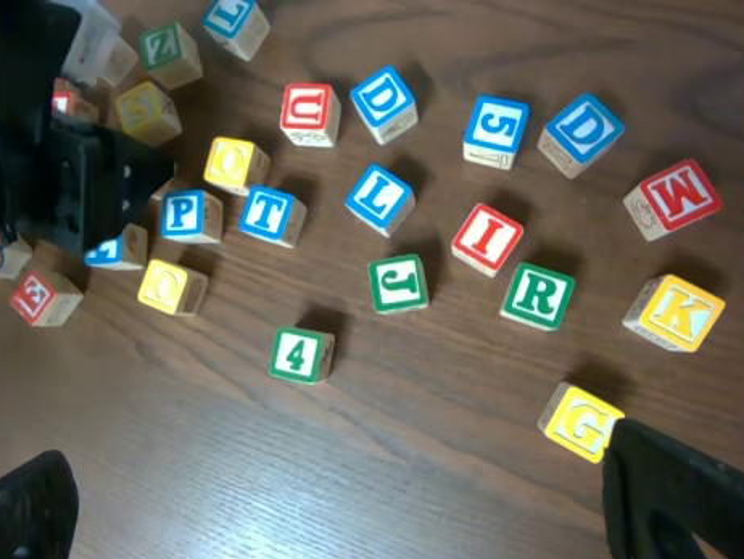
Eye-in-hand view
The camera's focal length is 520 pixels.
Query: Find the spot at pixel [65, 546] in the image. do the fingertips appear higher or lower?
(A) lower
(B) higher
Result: B
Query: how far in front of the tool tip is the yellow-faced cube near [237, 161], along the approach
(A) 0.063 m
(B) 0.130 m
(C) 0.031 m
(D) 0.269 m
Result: D
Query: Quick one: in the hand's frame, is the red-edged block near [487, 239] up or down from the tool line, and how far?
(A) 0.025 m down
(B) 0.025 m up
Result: A
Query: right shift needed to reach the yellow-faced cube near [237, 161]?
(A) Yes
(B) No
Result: B
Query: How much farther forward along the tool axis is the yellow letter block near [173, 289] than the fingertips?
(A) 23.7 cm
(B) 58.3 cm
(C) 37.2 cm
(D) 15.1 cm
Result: A
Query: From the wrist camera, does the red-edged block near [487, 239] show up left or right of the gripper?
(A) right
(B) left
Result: A
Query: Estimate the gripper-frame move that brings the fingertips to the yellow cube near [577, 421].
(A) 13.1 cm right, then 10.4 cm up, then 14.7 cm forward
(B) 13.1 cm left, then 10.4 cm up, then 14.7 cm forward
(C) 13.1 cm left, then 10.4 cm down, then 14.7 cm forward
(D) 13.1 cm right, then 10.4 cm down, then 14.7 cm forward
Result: D
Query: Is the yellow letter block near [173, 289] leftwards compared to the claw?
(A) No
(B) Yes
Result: B
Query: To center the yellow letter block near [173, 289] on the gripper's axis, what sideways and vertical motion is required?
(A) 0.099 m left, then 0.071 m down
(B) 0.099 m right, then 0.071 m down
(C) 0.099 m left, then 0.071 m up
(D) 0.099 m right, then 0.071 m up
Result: A
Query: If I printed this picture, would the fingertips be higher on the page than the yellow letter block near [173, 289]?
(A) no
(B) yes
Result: A
